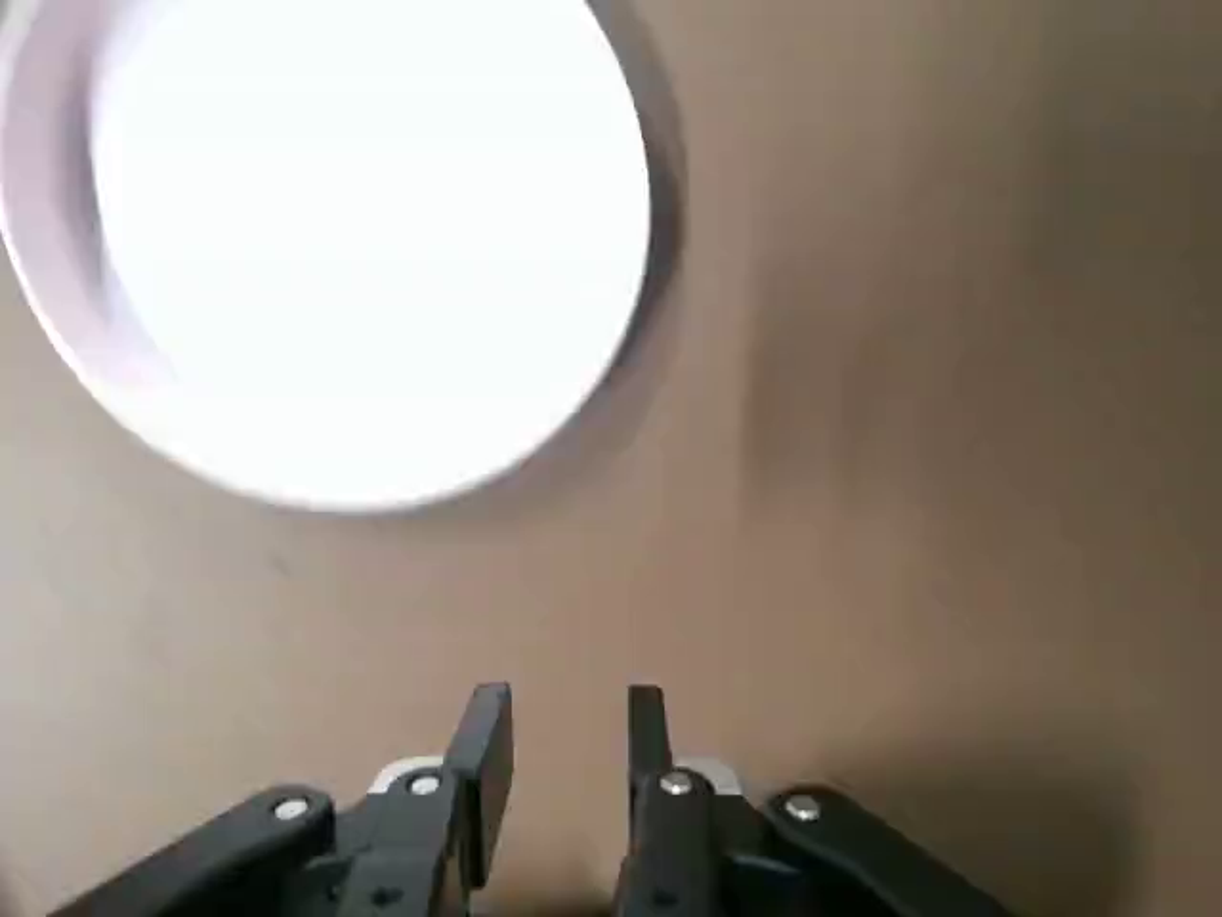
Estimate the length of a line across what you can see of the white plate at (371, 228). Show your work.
Real size ≈ 18.6 cm
Edges: (14, 255), (646, 255)
Apparent size = 646 − 14 = 632 px
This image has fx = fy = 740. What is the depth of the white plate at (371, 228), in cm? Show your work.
Depth = focal length × real size ÷ apparent size = 740 × 18.6 ÷ 632 = 21.8 cm
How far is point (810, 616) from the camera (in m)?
0.291
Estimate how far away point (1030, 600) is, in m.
0.306
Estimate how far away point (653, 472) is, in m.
0.271
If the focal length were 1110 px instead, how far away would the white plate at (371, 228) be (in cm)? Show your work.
Depth = focal length × real size ÷ apparent size = 1110 × 18.6 ÷ 632 = 32.7 cm
